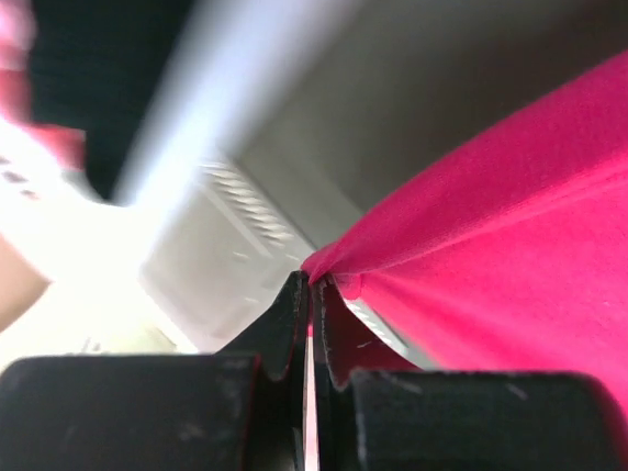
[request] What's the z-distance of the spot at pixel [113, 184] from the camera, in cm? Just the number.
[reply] 10.2
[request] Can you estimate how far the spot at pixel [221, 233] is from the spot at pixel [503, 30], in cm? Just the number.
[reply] 14.7
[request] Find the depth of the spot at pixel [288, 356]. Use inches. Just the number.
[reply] 3.0
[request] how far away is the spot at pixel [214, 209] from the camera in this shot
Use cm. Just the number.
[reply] 21.7
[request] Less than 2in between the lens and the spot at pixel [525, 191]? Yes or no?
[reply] no
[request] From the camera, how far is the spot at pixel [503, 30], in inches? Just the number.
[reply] 5.2
